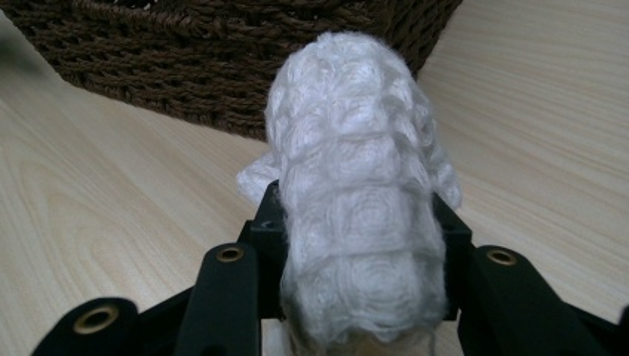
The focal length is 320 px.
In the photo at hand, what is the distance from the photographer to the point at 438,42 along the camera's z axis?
0.242 meters

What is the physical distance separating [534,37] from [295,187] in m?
0.256

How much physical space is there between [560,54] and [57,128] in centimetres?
35.8

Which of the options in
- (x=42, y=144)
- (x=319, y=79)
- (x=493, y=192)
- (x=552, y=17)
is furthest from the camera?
(x=552, y=17)

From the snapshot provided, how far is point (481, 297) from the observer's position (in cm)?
6.0

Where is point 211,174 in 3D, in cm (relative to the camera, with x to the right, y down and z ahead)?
(-6.1, -0.2, 19.0)

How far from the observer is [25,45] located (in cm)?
30.0

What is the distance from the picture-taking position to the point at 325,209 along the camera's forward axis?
0.218ft

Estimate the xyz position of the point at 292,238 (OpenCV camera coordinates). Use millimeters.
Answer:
(-5, 13, 70)

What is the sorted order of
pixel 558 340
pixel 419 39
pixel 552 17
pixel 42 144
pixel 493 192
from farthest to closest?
pixel 552 17, pixel 42 144, pixel 419 39, pixel 493 192, pixel 558 340

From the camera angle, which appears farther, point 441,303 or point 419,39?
point 419,39

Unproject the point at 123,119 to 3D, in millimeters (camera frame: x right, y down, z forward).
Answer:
(-134, -41, 227)

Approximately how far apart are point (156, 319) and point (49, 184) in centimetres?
19.3

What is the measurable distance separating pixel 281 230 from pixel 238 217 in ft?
0.335

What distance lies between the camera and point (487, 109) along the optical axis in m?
0.199

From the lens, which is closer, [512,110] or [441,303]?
[441,303]

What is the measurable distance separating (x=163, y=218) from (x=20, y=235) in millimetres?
83

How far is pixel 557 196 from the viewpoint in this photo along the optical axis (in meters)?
0.160

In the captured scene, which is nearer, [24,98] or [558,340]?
[558,340]

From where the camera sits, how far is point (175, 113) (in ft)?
0.710

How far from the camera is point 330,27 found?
12.0 cm

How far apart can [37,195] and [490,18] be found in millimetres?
342

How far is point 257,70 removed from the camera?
16.0 centimetres
